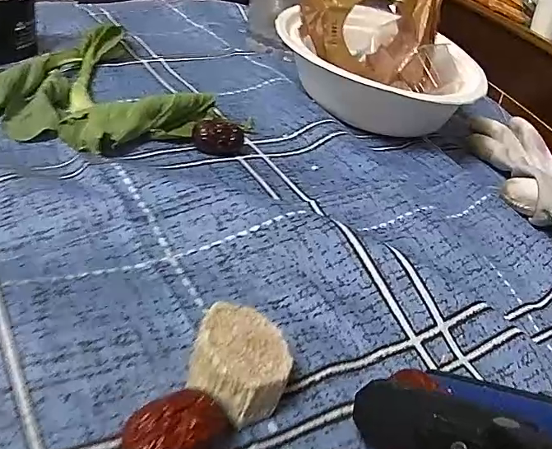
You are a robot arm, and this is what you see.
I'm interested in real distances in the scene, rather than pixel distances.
What's the spatial distance between the point at (136, 105) and the point at (526, 433)? Answer: roughly 9.3 inches
Checking: how far is the point at (526, 433) from my camera right now? Answer: roughly 3.6 inches
please estimate depth for the point at (244, 278) Answer: roughly 7.6 inches
